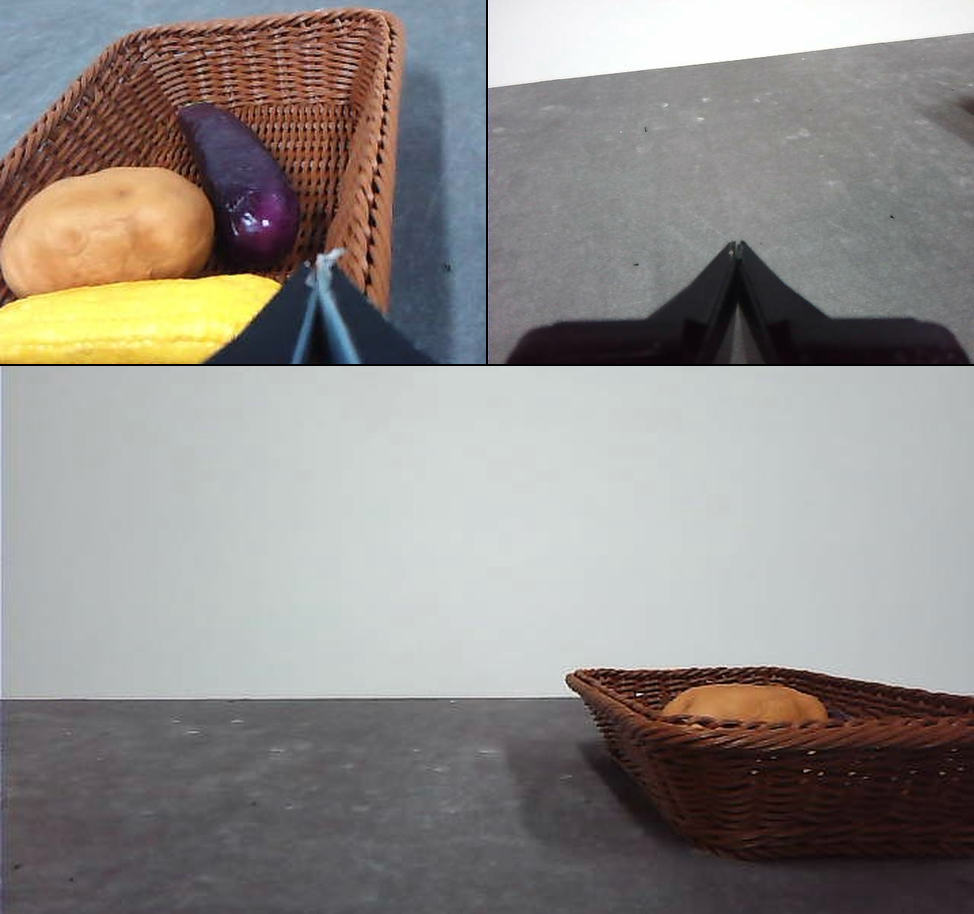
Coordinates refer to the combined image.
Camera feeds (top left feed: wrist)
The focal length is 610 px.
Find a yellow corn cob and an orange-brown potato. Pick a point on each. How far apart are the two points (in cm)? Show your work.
Yellow corn cob: at (120, 326), depth ~ 21.9 cm
Orange-brown potato: at (106, 228), depth ~ 24.5 cm
Offset across the image ~ 3.5 cm
Depth offset = 24.5 - 21.9 = 2.6 cm
Total distance = sqrt(offset across the image**2 + depth offset**2) = sqrt(3.5**2 + 2.6**2) = 4.4 cm
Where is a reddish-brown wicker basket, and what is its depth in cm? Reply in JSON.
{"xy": [375, 148], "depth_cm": 27.1}
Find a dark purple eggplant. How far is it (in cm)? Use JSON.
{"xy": [240, 182], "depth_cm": 27.9}
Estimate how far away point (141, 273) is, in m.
0.25
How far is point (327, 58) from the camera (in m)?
0.40
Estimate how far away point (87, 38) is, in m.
0.60
